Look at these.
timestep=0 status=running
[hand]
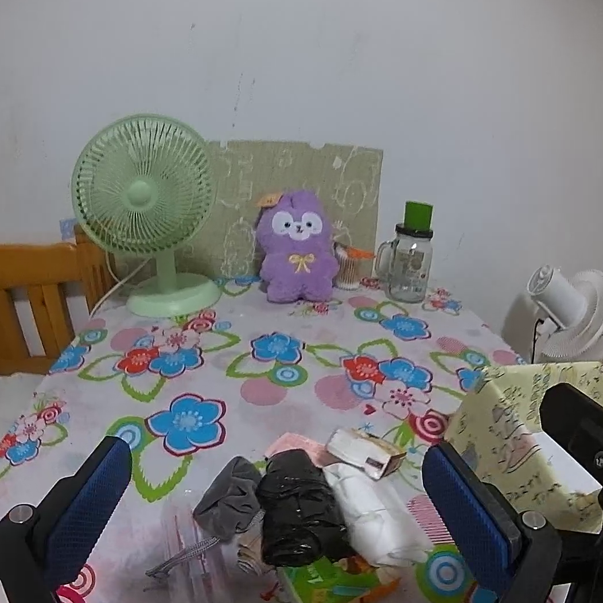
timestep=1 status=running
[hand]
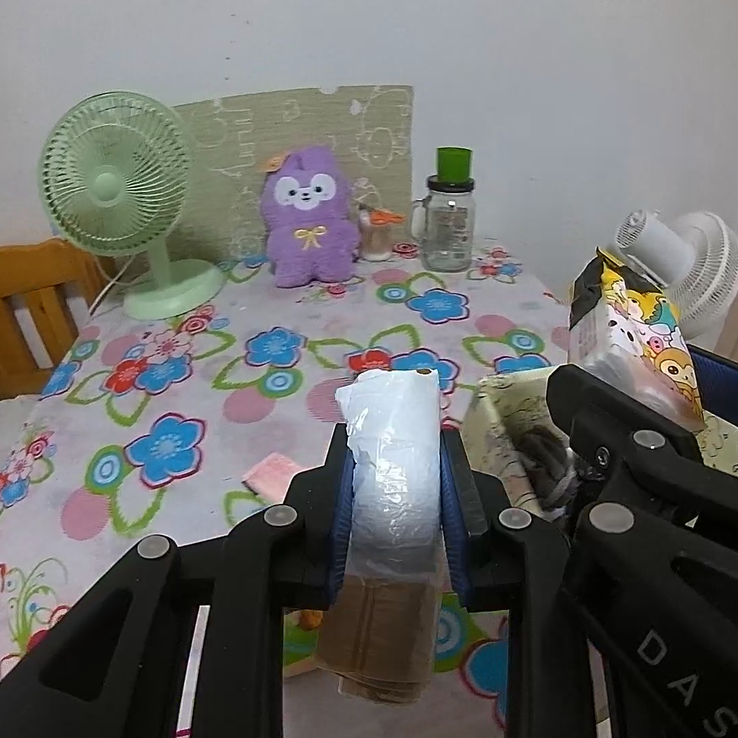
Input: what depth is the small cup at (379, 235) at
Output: 64.7 centimeters
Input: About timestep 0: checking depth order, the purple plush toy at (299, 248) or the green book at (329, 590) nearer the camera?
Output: The green book
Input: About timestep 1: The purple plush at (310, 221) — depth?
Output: 57.4 centimeters
